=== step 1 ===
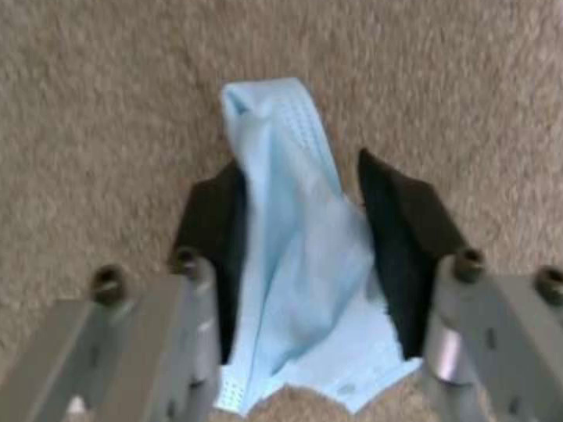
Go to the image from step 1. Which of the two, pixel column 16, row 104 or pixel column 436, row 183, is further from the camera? pixel column 436, row 183
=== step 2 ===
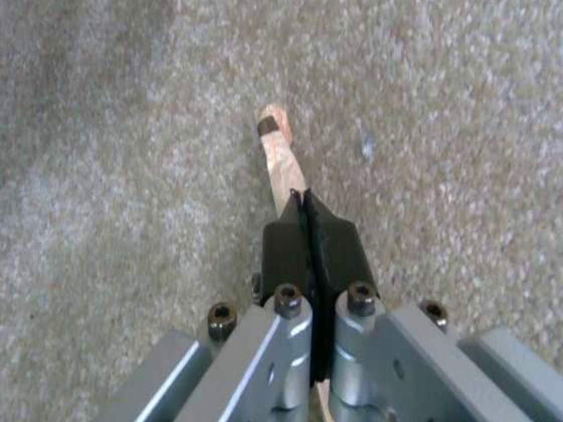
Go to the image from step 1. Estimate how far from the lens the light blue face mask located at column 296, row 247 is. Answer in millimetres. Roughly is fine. 122 millimetres
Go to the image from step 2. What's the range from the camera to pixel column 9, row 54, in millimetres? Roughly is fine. 226 millimetres
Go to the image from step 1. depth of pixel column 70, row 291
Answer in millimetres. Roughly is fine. 132 millimetres
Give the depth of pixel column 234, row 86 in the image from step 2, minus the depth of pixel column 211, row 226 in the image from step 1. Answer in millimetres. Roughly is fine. 86 millimetres
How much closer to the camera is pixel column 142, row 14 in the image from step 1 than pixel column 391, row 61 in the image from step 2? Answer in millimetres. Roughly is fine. 44 millimetres
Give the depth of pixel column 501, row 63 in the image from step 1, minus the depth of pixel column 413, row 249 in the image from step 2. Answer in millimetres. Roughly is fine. 20 millimetres
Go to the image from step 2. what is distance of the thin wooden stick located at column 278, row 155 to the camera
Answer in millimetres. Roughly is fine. 151 millimetres
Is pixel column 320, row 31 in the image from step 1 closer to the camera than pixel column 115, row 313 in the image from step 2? yes
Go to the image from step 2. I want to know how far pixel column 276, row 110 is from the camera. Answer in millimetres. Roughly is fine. 165 millimetres
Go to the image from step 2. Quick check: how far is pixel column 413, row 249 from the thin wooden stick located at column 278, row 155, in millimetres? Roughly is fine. 66 millimetres
